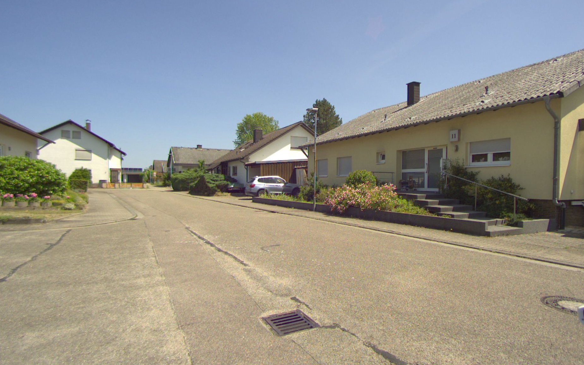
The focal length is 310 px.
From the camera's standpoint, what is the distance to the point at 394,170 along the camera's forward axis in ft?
53.5

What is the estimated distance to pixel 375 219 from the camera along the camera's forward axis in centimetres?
1141

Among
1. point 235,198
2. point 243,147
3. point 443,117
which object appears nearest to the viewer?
point 443,117

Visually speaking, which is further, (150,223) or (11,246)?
(150,223)

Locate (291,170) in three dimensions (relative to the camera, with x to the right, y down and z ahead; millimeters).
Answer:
(-45, -1039, 27432)

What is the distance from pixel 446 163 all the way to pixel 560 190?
4.07 meters

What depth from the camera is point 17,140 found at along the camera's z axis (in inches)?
796

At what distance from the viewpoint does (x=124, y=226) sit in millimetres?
9355

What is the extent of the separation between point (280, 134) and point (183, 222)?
21.3 m

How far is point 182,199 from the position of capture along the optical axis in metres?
20.3

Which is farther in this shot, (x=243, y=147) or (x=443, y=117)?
(x=243, y=147)

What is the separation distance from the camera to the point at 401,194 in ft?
41.4

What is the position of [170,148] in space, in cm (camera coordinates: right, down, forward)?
(-2195, -589, 5612)

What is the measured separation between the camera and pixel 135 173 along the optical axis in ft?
225

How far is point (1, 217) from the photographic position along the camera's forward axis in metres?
9.77

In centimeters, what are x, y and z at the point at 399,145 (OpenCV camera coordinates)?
(547, -182, 1595)

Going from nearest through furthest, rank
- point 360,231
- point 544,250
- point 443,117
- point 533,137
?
1. point 544,250
2. point 360,231
3. point 533,137
4. point 443,117

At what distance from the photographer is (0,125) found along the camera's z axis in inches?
703

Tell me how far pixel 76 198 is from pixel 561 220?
19597 mm

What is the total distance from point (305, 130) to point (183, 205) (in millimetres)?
18179

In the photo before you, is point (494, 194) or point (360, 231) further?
point (494, 194)

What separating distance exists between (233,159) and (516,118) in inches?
1047

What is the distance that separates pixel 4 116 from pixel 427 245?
23405 millimetres
